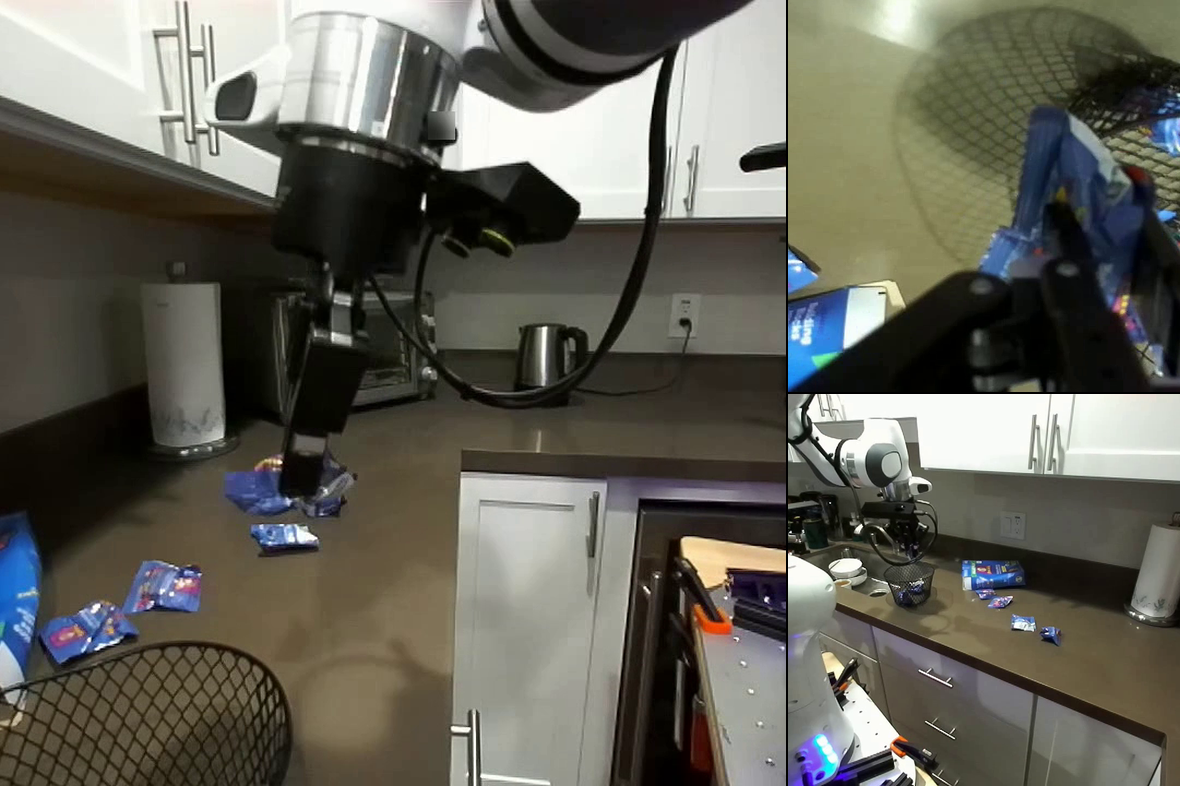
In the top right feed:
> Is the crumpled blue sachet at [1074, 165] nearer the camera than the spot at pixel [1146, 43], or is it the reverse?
The crumpled blue sachet at [1074, 165].
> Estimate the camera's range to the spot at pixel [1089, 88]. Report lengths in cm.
Approximately 37.2 centimeters.
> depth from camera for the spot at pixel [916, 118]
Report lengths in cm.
Approximately 38.4 centimeters.
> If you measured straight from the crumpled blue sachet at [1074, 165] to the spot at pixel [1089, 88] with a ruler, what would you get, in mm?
Approximately 217 millimeters.
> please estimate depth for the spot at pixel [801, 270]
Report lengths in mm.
Approximately 438 millimeters.
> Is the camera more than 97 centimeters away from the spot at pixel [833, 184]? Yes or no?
No.
